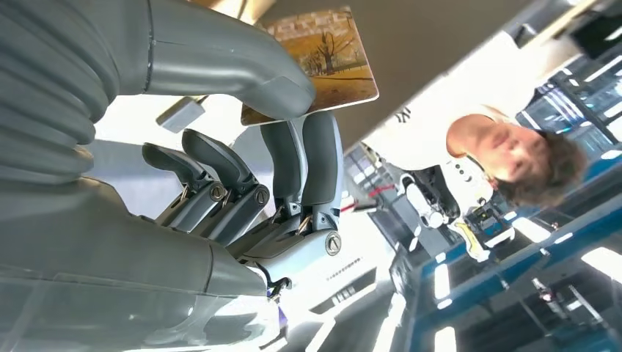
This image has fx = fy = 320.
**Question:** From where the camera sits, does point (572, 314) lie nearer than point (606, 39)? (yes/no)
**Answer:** yes

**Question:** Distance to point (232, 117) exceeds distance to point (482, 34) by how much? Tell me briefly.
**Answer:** The extra depth of point (232, 117) over point (482, 34) is 14.7 in.

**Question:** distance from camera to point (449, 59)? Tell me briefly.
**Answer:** The camera's distance to point (449, 59) comes out to 11.5 in.

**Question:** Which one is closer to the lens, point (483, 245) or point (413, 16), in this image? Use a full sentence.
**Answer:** In this photo, of point (483, 245) and point (413, 16), the one closer to the camera is point (413, 16).

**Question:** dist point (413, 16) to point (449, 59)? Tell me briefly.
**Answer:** The straight-line distance between point (413, 16) and point (449, 59) is 2.5 in.

